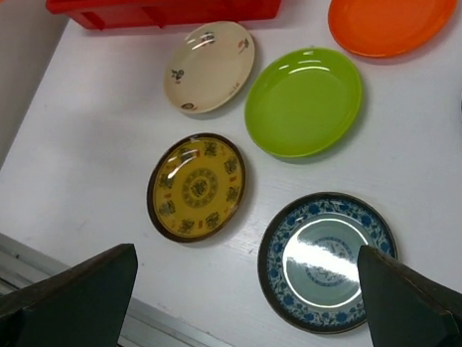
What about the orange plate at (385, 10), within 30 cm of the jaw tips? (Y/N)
N.
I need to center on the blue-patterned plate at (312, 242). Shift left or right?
right
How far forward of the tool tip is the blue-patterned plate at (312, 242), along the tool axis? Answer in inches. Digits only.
6.6
